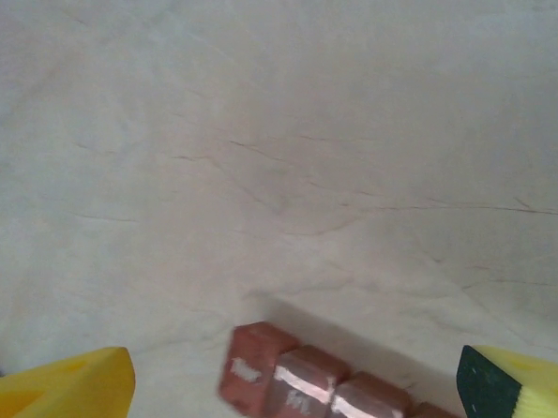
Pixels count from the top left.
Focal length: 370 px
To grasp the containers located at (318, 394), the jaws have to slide right.
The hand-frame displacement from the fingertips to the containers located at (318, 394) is 1.0 cm right, 6.0 cm down and 4.0 cm forward.
